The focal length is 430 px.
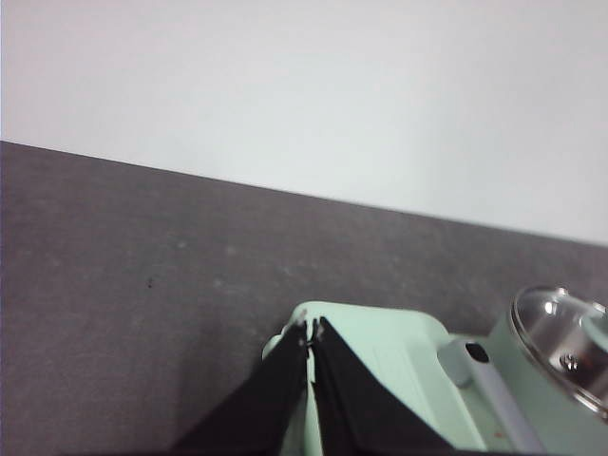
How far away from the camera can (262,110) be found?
68.6cm

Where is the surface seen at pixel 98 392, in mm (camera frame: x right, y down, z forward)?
(-183, 142, 374)

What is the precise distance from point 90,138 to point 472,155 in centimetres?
64.9

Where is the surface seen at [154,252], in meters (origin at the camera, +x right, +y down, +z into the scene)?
(-0.196, 0.030, 0.539)

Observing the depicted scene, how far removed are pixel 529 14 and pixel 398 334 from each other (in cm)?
56.0

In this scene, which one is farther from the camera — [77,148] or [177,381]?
[77,148]

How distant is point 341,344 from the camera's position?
10.2 cm

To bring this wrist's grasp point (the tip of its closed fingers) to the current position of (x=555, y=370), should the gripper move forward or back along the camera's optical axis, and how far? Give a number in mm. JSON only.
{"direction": "forward", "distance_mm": 220}

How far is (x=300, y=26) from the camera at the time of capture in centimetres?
62.6

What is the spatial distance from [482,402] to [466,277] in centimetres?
35.7

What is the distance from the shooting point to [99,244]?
0.522m

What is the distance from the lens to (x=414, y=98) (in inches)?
28.18

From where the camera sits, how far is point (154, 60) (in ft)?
2.035

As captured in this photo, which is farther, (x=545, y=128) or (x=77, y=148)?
(x=545, y=128)

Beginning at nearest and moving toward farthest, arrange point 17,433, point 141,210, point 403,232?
point 17,433, point 141,210, point 403,232

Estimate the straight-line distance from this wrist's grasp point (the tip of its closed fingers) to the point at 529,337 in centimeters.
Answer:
31.2

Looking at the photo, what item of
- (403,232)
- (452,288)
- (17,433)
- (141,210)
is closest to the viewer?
(17,433)

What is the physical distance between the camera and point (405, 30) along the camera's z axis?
65.3 centimetres

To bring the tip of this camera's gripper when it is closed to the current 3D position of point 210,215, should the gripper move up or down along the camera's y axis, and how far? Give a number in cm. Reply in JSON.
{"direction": "up", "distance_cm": 4.9}

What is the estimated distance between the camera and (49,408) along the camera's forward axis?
35.1cm

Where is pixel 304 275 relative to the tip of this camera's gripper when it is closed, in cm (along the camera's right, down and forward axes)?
(-1.0, 3.5, 46.4)

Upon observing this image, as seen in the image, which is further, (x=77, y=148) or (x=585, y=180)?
(x=585, y=180)

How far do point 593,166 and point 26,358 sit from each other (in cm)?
96.4

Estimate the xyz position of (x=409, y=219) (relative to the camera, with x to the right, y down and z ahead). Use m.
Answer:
(0.187, -0.016, 0.818)

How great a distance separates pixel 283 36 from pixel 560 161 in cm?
57.9

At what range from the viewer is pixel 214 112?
2.217 feet

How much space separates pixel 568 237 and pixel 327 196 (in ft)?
1.857
